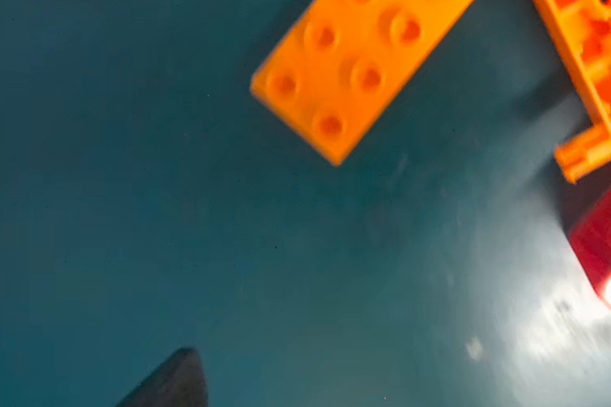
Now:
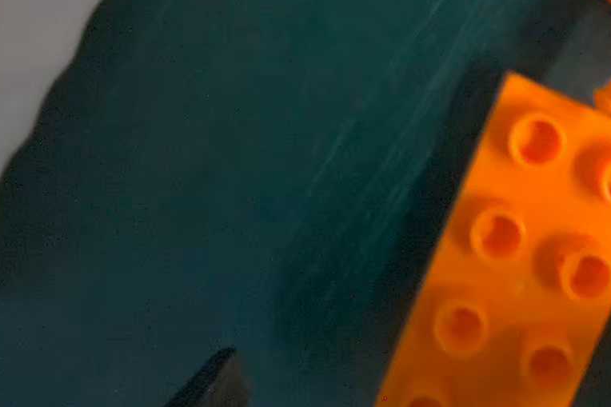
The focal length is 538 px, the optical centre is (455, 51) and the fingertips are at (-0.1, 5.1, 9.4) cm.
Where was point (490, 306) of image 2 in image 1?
[344, 31]
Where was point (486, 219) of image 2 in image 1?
out of view
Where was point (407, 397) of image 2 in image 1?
[275, 74]
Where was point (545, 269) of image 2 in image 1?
[383, 22]
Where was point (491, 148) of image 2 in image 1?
out of view
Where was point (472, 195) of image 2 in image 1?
out of view
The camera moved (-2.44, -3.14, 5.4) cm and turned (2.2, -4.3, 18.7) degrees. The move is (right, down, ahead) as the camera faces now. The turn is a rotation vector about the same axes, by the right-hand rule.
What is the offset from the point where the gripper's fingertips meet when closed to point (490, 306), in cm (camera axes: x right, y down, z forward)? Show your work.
Same point in image 1: (344, 31)
Lens distortion: small, but non-square pixels can throw off triangulation
Depth: about 8.9 cm
Right of the camera: about 0.6 cm
Down from the camera: about 3.9 cm
Offset = (right, down, depth) - fingertips = (0.6, 3.9, 8.9) - (-0.1, 5.1, 9.4) = (0.7, -1.2, -0.5) cm
Is that point where the fingertips would close? maybe
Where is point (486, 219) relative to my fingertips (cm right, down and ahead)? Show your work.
Same point in image 1: out of view, so can't triangulate
Depth: about 8.7 cm
Right of the camera: about 0.5 cm
Down from the camera: about 2.5 cm
Offset = (right, down, depth) - fingertips = (0.5, 2.5, 8.7) - (-0.1, 5.1, 9.4) = (0.6, -2.6, -0.7) cm
Is that point where the fingertips would close? no
